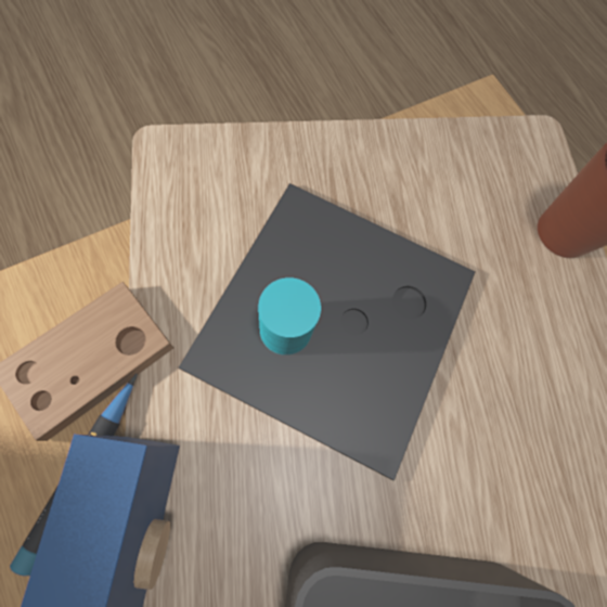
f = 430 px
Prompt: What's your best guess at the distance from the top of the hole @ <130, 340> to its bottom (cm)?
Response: 1.3

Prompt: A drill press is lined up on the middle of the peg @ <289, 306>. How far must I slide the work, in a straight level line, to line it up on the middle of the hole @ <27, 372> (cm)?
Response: 19.8

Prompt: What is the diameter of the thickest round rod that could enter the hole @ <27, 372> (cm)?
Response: 1.8

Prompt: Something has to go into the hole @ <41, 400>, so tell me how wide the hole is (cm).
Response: 1.5

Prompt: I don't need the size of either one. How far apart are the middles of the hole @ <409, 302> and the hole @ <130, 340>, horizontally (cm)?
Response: 23.3

